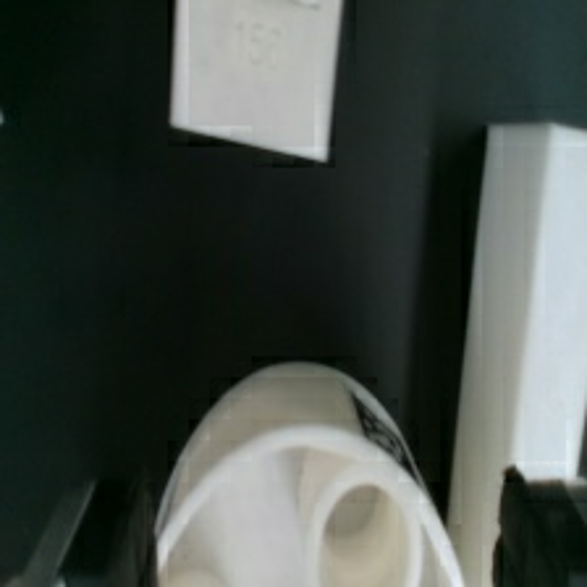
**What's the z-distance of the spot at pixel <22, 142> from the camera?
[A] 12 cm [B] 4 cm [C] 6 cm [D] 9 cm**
[A]

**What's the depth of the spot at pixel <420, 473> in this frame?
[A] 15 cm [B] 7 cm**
[A]

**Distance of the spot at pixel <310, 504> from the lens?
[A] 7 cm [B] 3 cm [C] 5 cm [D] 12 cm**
[D]

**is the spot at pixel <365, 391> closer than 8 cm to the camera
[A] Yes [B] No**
[B]

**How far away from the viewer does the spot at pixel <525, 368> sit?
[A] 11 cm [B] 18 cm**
[A]

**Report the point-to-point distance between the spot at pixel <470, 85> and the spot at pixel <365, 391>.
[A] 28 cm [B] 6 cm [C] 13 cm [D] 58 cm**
[B]

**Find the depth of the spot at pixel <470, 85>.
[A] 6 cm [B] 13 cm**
[B]

